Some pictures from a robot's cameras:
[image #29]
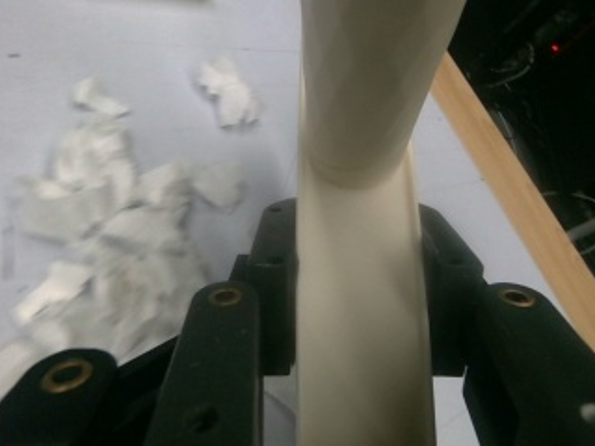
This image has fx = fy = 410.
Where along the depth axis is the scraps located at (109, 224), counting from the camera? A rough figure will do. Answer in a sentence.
It's about 17 centimetres away.
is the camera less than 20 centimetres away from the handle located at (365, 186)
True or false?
True.
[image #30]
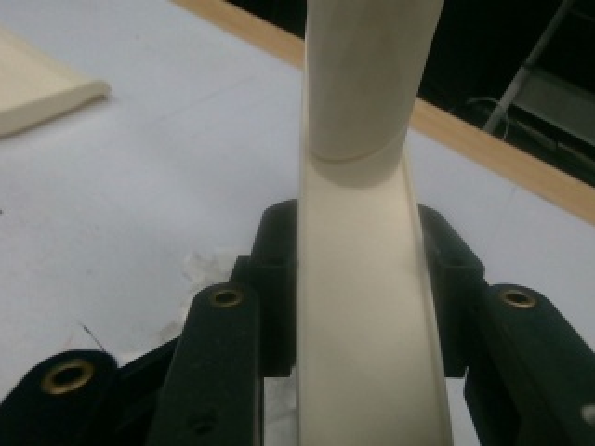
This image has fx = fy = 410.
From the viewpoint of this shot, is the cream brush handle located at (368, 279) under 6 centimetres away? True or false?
False.
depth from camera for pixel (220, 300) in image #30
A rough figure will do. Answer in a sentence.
I'd say 7 centimetres.
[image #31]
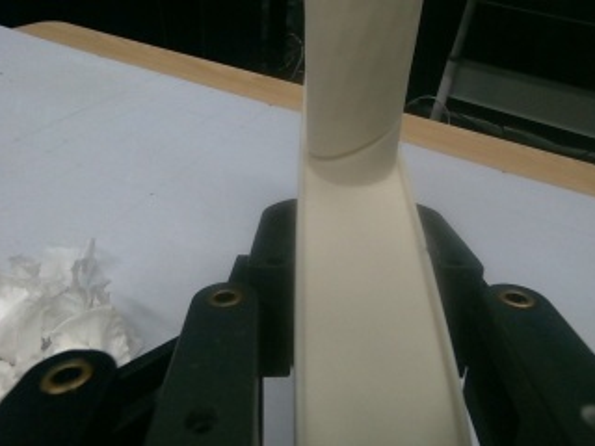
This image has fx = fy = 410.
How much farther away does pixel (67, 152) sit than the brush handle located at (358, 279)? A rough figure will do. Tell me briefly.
By about 20 centimetres.
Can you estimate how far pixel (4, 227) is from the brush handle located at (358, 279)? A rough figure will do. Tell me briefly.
About 22 centimetres apart.
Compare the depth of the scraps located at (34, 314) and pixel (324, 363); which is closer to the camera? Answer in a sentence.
I'd say pixel (324, 363).
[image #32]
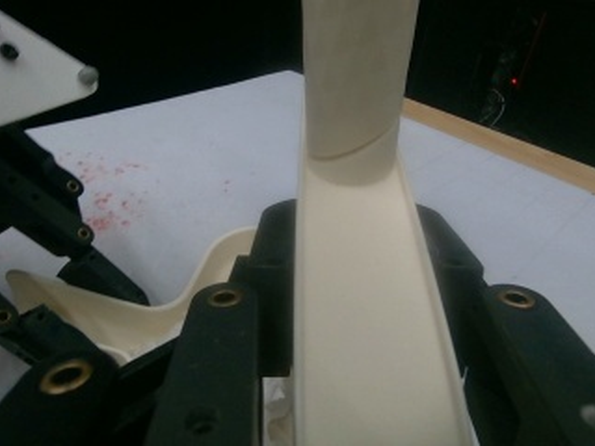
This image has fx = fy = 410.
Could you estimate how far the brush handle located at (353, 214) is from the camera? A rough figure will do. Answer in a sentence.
The depth is 9 centimetres.
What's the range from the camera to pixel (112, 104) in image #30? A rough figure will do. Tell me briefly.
30 centimetres or so.
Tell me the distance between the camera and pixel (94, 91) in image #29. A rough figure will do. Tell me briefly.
About 20 centimetres from the camera.
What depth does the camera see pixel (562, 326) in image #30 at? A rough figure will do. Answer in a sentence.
The camera is 6 centimetres from pixel (562, 326) in image #30.
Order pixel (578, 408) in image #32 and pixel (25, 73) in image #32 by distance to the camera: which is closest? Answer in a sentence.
Pixel (578, 408) in image #32 is in front.
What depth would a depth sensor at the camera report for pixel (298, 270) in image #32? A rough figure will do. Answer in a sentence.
The camera is 8 centimetres from pixel (298, 270) in image #32.
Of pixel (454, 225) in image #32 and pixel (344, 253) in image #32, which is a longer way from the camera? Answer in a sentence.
Pixel (454, 225) in image #32 sits farther back.
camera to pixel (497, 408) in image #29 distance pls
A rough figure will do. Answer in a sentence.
Its depth is about 6 centimetres.
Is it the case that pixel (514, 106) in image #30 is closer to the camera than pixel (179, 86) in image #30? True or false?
False.
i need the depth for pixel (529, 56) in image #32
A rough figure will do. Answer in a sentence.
I'd say 162 centimetres.
